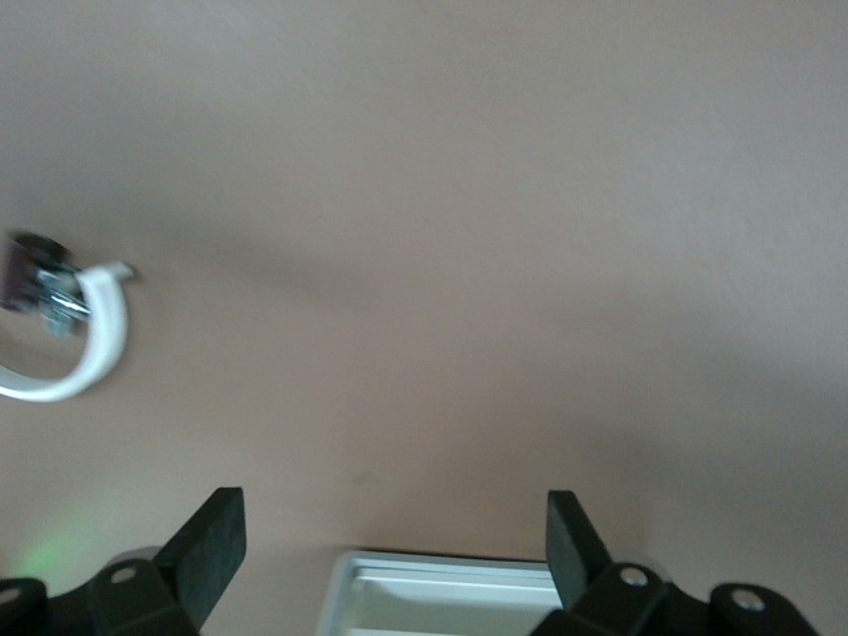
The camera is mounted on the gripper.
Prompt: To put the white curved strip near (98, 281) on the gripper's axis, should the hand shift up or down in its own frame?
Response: You'd move up.

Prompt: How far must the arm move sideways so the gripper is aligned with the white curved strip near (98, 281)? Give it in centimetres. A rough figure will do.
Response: Probably 25 cm to the left.

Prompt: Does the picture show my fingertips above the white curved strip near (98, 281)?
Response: No.

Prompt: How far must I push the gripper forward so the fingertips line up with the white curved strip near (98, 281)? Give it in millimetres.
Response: Estimated 244 mm.

